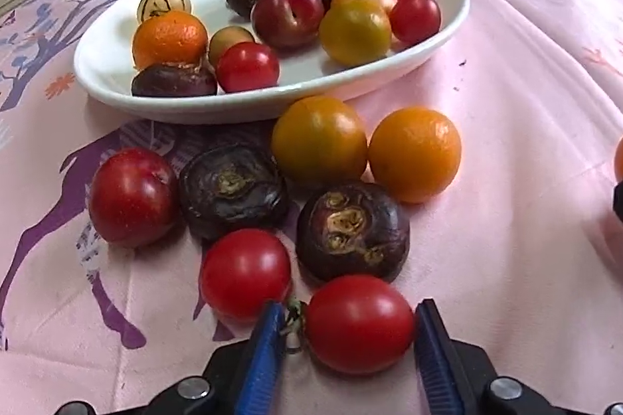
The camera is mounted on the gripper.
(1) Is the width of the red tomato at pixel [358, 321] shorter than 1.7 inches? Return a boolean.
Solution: true
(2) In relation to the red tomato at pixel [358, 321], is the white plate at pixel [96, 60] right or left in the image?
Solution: left
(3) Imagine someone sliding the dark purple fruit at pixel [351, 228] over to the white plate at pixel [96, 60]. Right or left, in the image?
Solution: left
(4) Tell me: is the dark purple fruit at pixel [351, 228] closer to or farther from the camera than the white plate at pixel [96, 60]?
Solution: closer
